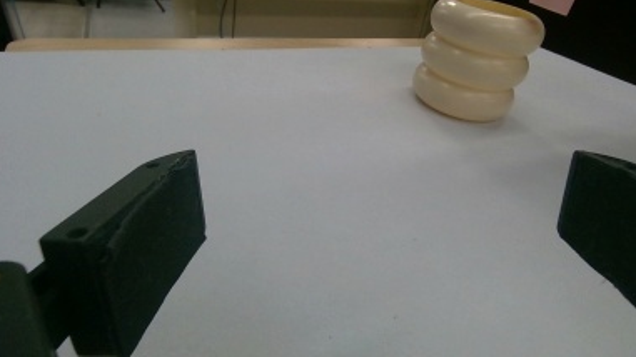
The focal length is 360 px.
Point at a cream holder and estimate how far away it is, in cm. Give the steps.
Position in the image: (486, 35)
Edges: (422, 44), (527, 74)
Size in the image = √((527 - 422)² + (74 - 44)²) = 109 px
Real size ≈ 9.9 cm
Distance from the camera = focal length × real size / size in the image = 360 × 9.9 / 109 = 32.7 cm
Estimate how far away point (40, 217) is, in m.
0.173
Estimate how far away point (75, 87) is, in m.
0.280
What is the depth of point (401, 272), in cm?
18.5
